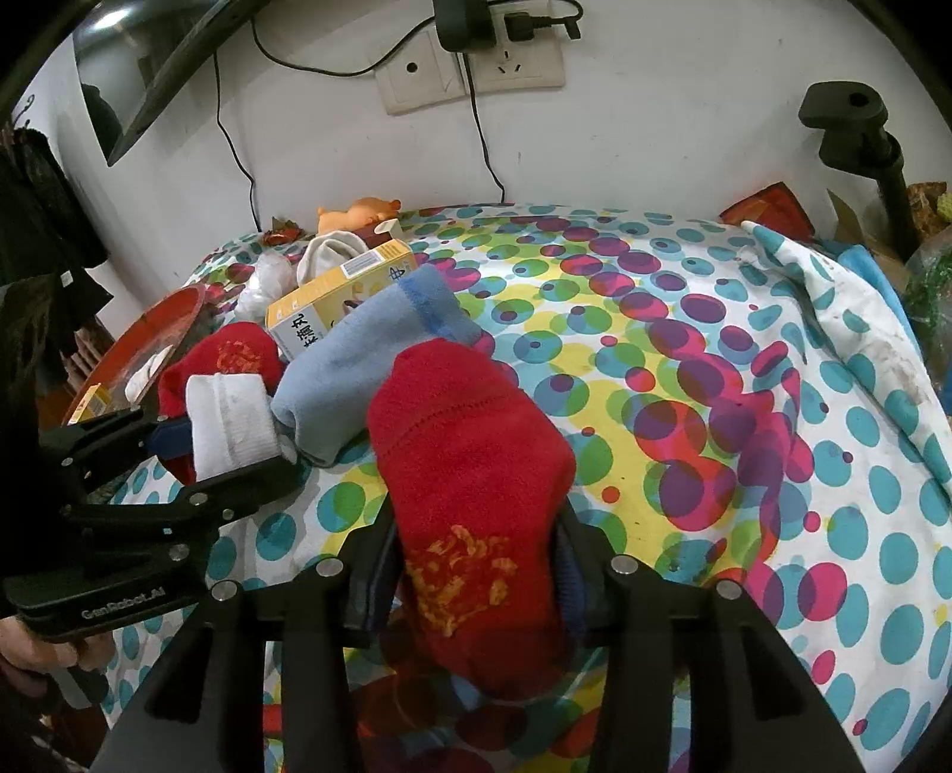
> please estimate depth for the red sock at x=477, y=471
approximately 0.093 metres
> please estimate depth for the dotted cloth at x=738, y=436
approximately 0.121 metres
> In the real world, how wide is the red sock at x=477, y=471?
approximately 0.044 metres
